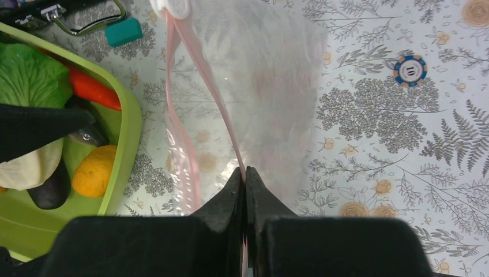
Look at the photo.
When the chip is moved to the bag at 255,46, does it go right or left in the photo?
Left

Can you tell me if the chip is too wide for a gripper that opens to 6.5 centimetres?
No

